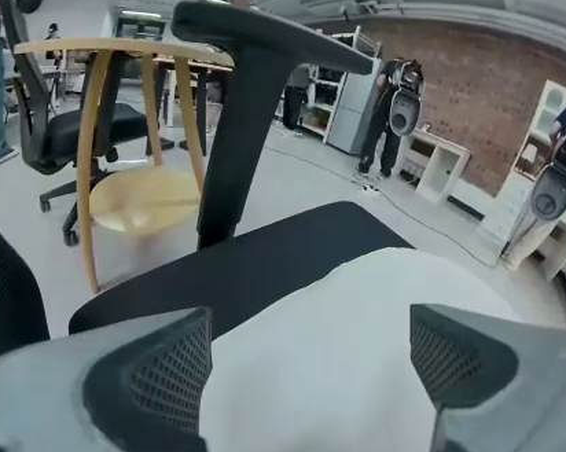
Which is further off, the point at (333, 176) or the point at (293, 118)?
Answer: point at (293, 118)
distance from camera to the point at (252, 88)? [feet]
Answer: 0.6
Report the depth value at the point at (506, 235). [feet]
Answer: 4.3
Along the viewing direction, how far away is the point at (345, 129)? [feet]
Answer: 9.4
